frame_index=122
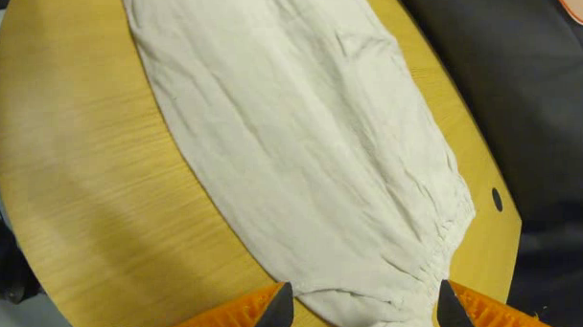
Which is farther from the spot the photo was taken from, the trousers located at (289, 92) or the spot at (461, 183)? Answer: It would be the spot at (461, 183).
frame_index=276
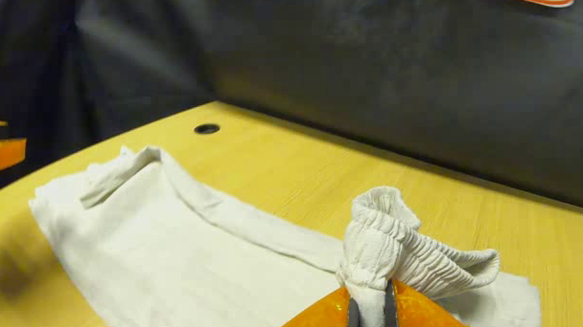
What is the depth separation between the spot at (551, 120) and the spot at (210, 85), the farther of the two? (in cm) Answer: The spot at (210, 85) is farther by 43.2 cm.
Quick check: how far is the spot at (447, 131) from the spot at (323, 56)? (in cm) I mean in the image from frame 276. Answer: 28.3 cm or so.
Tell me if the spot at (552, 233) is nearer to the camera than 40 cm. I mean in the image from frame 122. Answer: no
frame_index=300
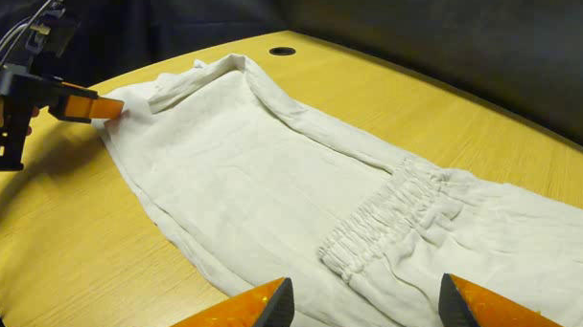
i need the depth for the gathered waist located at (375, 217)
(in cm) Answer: The depth is 21.5 cm.
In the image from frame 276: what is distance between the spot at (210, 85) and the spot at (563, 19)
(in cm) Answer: 79.8 cm or so.
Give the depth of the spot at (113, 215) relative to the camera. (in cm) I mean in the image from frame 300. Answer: The spot at (113, 215) sits about 27.9 cm away.
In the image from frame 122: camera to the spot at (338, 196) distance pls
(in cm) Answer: 22.4 cm, roughly.
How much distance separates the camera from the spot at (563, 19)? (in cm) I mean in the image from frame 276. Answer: Maybe 26.6 cm.
